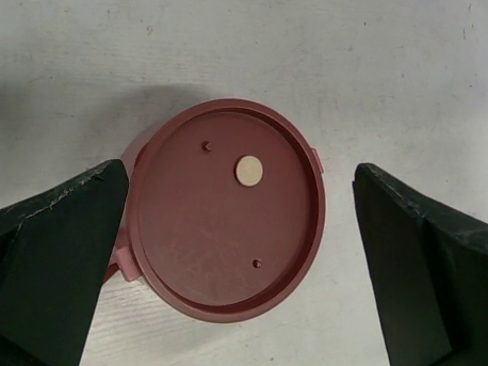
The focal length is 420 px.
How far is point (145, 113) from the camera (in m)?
0.324
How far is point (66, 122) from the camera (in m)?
0.295
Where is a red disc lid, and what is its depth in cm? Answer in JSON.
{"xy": [226, 203], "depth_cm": 28.2}
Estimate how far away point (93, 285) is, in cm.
12.3
